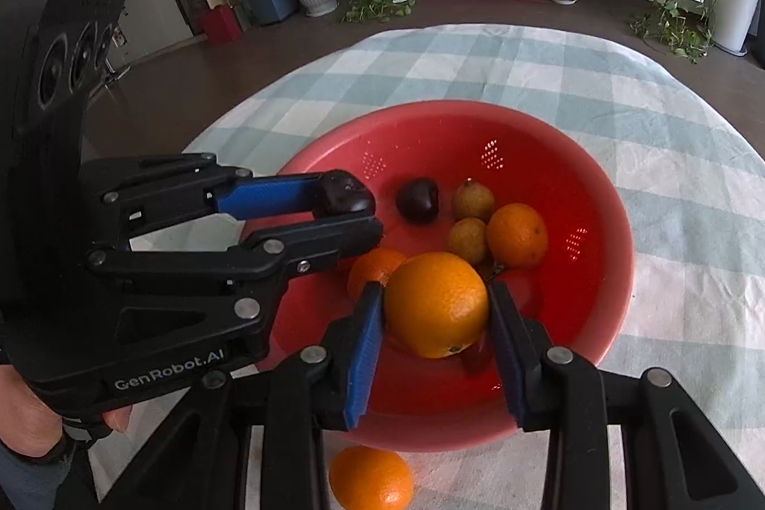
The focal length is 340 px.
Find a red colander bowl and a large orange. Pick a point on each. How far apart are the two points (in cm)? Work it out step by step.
Red colander bowl: pixel (606, 208), depth ≈ 14.7 cm
Large orange: pixel (436, 304), depth ≈ 10.4 cm
Offset across the image ≈ 8.6 cm
Depth offset = 14.7 − 10.4 = 4.3 cm
Straight-line distance = √(offset across the image² + depth offset²) = √(8.6² + 4.3²) = 9.6 cm
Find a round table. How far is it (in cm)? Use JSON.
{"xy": [711, 163], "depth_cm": 21.9}
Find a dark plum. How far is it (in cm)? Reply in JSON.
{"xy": [418, 198], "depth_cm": 21.3}
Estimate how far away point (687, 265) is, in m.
0.173
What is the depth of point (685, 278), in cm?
16.8
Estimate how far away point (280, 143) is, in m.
0.304
